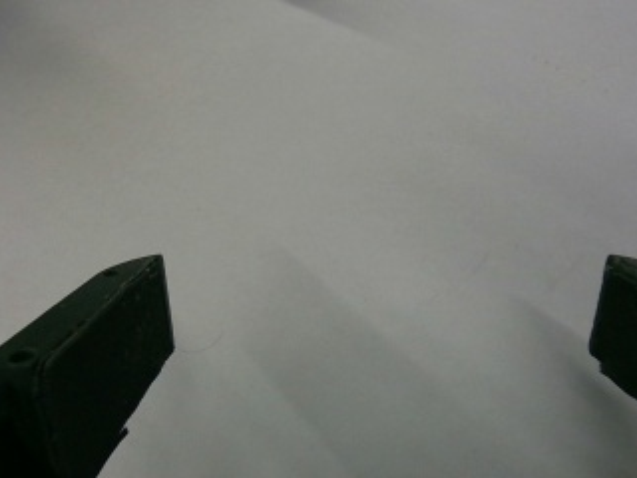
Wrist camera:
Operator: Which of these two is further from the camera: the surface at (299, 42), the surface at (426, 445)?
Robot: surface at (299, 42)
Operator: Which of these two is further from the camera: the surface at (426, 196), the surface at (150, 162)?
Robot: surface at (150, 162)
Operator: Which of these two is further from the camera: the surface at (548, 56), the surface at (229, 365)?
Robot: surface at (548, 56)
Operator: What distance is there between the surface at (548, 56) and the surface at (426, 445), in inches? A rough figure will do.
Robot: 6
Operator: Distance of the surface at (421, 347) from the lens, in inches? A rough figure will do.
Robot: 4
